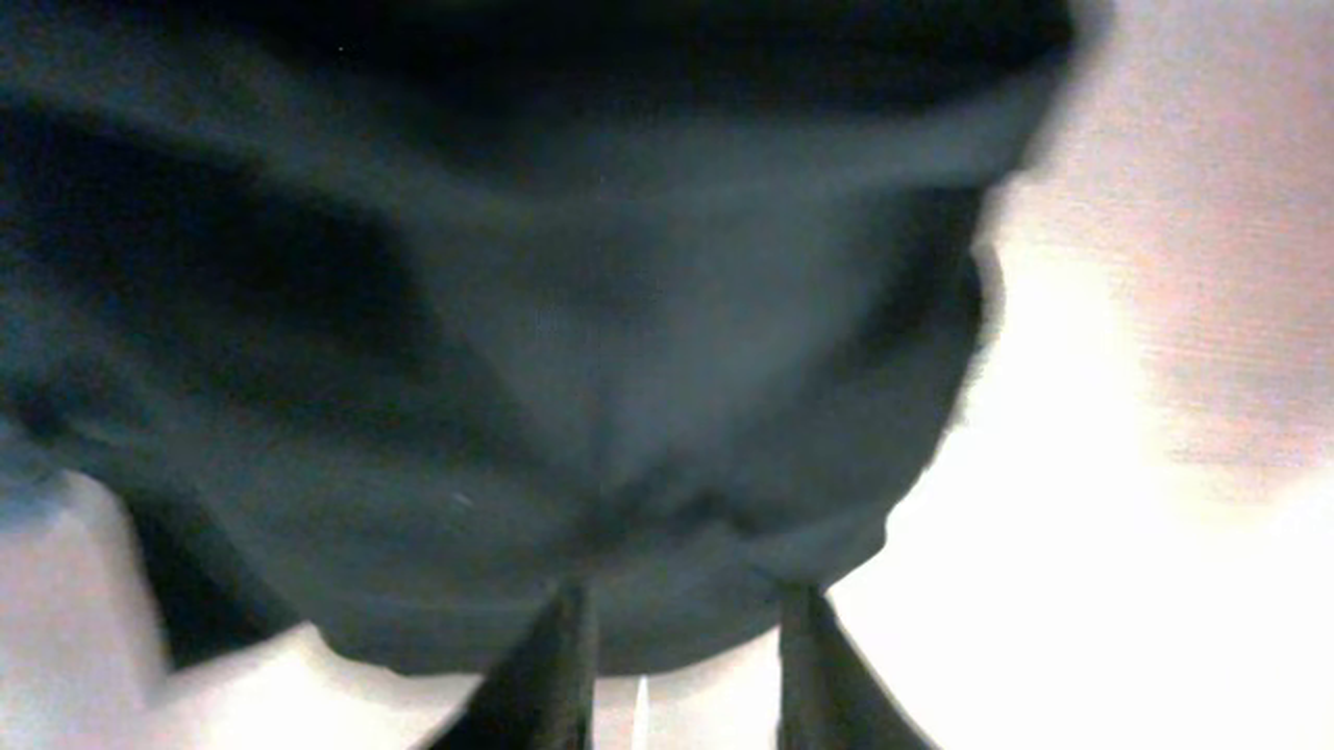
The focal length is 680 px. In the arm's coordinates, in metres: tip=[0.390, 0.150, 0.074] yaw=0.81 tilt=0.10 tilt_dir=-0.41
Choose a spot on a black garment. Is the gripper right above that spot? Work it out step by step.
Black garment: pixel (492, 284)
Spot straight below the gripper: (651, 375)
Gap right in the picture ≈ -0.034 m
Gap up in the picture ≈ 0.020 m
Picture right, in the arm's axes = (cos(yaw), sin(yaw)) = (cos(0.81), sin(0.81)) = (0.689, 0.724)
Picture up, in the arm's axes = (-sin(yaw), cos(yaw)) = (-0.724, 0.689)
Move = gap right · picture right + gap up · picture up = -0.034 · (0.689, 0.724) + 0.020 · (-0.724, 0.689) = (-0.038, -0.011) m
Target = tip + move = (0.390, 0.150) + (-0.038, -0.011) = (0.352, 0.139) m
Length of the move = √((-0.038)² + (-0.011)²) = 0.040 m
Lined up (within 0.02 m)? 0.040 ≥ 0.02, so no
